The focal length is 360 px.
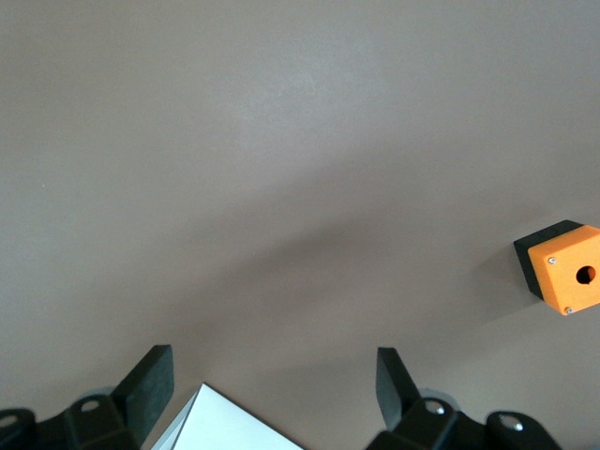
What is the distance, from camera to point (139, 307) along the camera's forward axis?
1.586 feet

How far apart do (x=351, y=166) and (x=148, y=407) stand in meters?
0.35

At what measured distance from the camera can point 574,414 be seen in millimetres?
511

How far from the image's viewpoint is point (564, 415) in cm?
51.1

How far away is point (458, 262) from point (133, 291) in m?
0.42

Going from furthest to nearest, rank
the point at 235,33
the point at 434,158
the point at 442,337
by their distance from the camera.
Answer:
1. the point at 442,337
2. the point at 434,158
3. the point at 235,33

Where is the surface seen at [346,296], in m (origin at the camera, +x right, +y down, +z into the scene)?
(0.057, 0.092, 0.474)

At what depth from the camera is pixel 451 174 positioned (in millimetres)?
434

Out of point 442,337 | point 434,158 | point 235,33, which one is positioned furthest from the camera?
point 442,337

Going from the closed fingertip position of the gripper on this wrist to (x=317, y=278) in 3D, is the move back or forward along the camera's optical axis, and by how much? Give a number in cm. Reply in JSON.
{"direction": "forward", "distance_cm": 30.5}

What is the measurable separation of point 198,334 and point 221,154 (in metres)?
0.24

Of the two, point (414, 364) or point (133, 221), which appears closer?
point (133, 221)

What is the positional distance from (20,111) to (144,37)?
17.5cm

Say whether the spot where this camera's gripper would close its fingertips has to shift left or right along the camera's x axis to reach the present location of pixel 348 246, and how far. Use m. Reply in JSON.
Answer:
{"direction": "right", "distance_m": 0.069}

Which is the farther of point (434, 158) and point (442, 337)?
point (442, 337)

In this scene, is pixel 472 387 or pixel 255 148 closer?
pixel 255 148

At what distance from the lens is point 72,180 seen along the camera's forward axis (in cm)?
44.4

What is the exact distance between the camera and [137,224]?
0.46 m

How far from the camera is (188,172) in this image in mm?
439

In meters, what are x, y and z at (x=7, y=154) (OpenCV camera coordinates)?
(-0.358, -0.088, 0.437)

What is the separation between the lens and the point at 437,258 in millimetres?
459

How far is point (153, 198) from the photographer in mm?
448

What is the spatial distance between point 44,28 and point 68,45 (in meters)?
0.03

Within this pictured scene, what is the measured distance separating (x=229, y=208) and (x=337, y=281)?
0.17 metres

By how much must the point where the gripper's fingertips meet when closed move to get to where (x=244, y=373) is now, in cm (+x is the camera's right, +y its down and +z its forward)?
(-7.0, 14.5, 34.0)

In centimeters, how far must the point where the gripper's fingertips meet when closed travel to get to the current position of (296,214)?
29.5

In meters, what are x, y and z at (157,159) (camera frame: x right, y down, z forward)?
(-0.175, -0.080, 0.436)
